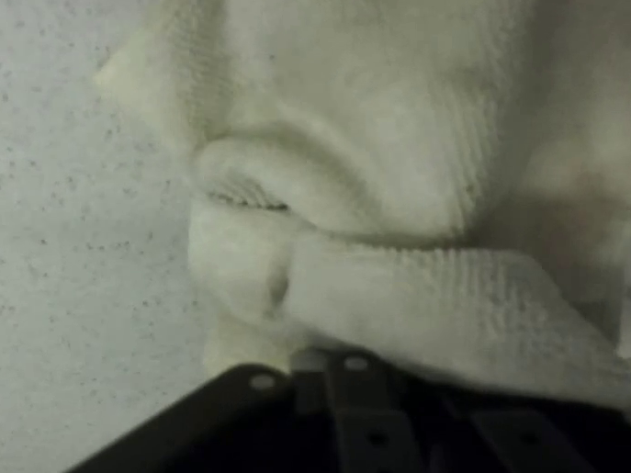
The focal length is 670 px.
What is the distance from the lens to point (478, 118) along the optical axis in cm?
13.9

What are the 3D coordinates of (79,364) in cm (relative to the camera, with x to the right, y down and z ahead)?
(-10.2, 5.5, 28.0)

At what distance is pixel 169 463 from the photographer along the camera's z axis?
9.6 centimetres

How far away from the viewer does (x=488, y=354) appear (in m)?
0.126

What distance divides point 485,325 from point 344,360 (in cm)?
2.7

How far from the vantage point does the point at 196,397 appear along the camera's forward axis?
4.51 inches

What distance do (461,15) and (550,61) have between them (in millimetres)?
25

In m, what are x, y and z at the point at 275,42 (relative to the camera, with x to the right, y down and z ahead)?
(-0.010, -0.046, 0.159)

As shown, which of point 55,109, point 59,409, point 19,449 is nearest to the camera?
point 55,109

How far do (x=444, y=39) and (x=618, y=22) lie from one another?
0.044m

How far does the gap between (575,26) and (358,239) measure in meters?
0.065

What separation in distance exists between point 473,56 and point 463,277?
1.73 inches

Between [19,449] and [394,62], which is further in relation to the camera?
[19,449]

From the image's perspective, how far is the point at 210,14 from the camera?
16.1 cm

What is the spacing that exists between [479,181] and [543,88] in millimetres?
28

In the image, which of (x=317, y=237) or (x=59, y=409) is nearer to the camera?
(x=317, y=237)

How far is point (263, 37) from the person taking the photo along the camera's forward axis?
0.524ft

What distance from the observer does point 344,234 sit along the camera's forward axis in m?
0.152

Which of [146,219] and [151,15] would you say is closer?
[151,15]

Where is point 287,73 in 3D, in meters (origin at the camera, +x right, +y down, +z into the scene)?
(-0.007, -0.039, 0.160)

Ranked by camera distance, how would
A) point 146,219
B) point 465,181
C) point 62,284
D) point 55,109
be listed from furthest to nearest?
point 62,284
point 146,219
point 55,109
point 465,181

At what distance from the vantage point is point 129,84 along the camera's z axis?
169mm

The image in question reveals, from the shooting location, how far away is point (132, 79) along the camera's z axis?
168mm
